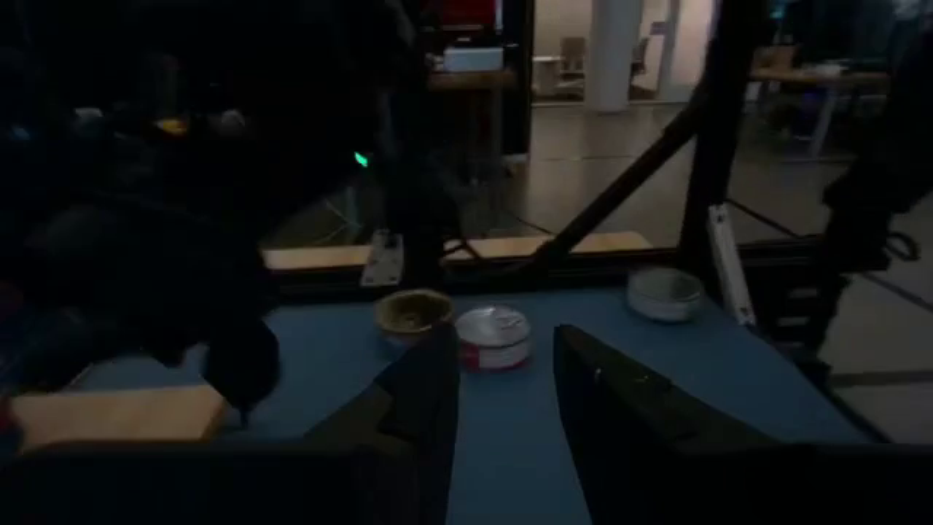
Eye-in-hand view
<question>Does the silver-lidded tin @ (493,327) lie closer than 80 centimetres to the tips of the claw? Yes or no?</question>
<answer>yes</answer>
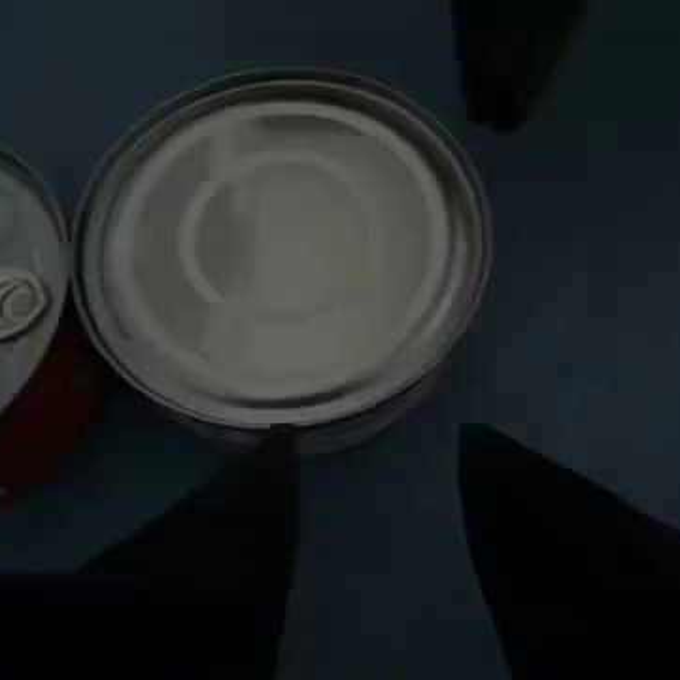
<question>Does the can @ (284,229) lie closer than 2 centimetres to the tips of the claw? Yes or no?</question>
<answer>no</answer>
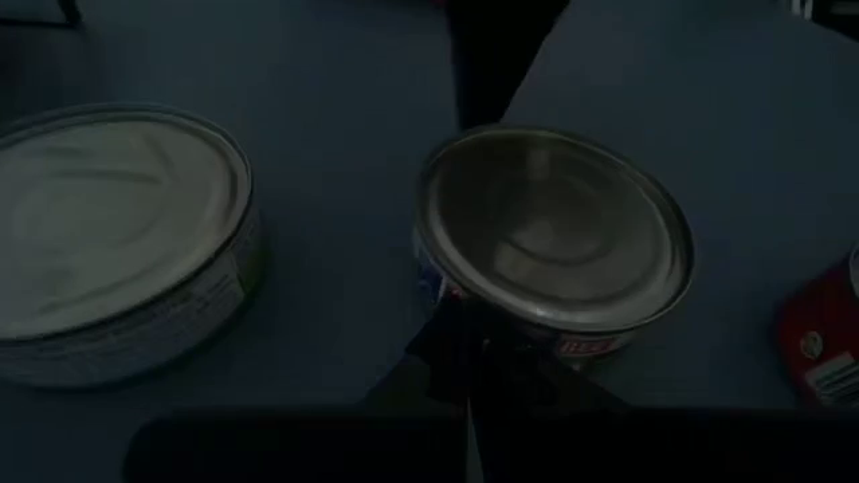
<question>Does the lid @ (553,228) lie closer than 1.8 centimetres to the tips of the claw? Yes or no?</question>
<answer>no</answer>
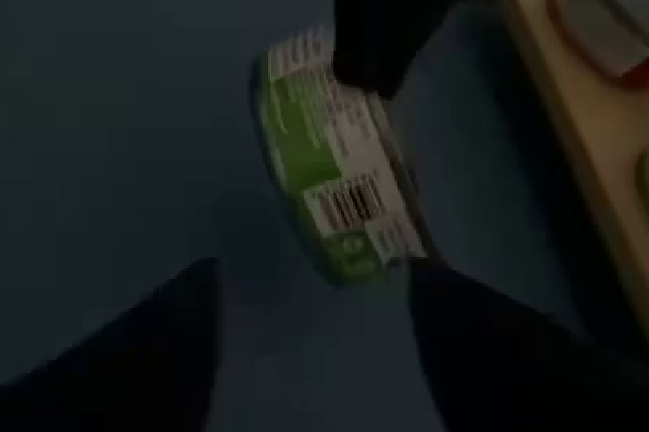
<question>Does the green-labelled tin @ (331,153) lie closer than 2 centimetres to the tips of the claw? Yes or no?</question>
<answer>no</answer>
